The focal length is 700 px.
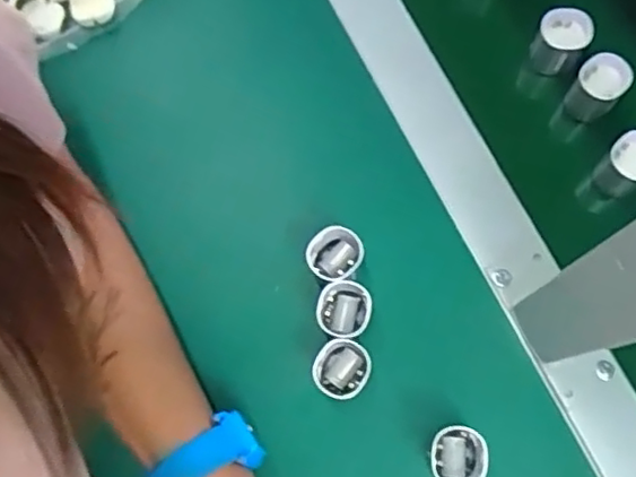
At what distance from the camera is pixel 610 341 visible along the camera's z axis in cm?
27.0

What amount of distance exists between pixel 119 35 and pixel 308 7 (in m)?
0.128

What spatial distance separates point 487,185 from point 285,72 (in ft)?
0.490

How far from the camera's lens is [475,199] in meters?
0.423

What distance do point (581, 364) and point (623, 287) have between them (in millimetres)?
164

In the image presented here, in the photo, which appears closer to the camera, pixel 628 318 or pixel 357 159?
pixel 628 318

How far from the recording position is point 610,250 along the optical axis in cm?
23.7

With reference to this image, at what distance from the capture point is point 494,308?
1.315 ft

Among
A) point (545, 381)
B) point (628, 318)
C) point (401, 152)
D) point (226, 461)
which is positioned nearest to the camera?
point (628, 318)

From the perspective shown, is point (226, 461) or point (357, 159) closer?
point (226, 461)

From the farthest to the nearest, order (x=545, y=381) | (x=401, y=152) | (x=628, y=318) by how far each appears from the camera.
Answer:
(x=401, y=152) > (x=545, y=381) > (x=628, y=318)

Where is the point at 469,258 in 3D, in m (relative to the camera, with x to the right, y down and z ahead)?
(0.090, 0.012, 0.409)

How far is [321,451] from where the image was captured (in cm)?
39.3

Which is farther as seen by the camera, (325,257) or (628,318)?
(325,257)

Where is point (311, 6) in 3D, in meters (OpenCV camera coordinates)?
(-0.004, -0.155, 0.462)

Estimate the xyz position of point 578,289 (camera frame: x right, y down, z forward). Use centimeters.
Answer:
(10.6, 2.1, 27.8)

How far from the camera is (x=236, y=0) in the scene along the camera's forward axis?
1.531 ft

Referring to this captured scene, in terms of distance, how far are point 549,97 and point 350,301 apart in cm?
21.1

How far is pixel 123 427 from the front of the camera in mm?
352

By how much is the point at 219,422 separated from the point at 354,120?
0.201 meters

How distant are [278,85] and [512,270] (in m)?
0.189

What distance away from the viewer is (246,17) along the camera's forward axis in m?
0.465

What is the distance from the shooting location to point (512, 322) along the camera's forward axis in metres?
0.397
